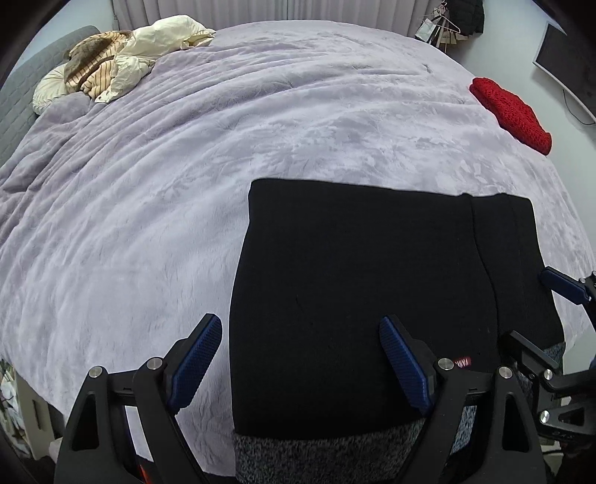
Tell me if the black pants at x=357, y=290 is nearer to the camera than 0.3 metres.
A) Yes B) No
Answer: A) Yes
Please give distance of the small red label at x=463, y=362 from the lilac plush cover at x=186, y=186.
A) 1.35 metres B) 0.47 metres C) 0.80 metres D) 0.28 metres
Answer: D) 0.28 metres
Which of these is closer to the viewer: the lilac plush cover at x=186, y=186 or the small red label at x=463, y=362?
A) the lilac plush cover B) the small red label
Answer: B) the small red label
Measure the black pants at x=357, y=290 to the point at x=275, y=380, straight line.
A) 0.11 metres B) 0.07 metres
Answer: B) 0.07 metres
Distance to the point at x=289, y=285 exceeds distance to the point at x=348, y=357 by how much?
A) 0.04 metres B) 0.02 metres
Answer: B) 0.02 metres
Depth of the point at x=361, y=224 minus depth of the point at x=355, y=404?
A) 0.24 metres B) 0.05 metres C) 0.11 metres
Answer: B) 0.05 metres
